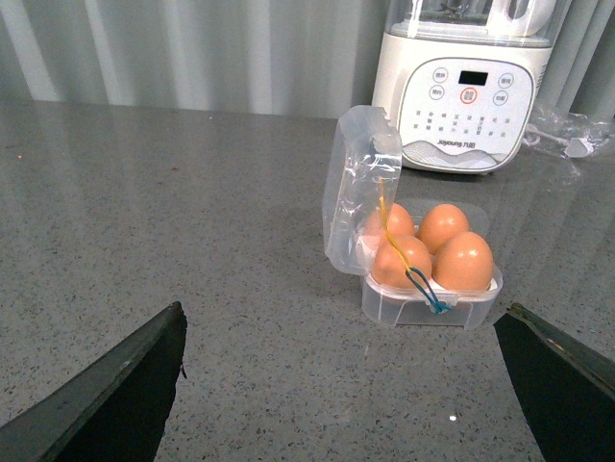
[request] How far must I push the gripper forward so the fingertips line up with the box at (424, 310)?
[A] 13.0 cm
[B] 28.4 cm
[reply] A
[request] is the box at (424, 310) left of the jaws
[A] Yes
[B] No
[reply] B
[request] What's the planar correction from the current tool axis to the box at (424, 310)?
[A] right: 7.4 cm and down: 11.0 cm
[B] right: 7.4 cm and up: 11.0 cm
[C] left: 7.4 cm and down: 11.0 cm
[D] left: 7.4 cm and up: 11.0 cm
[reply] A
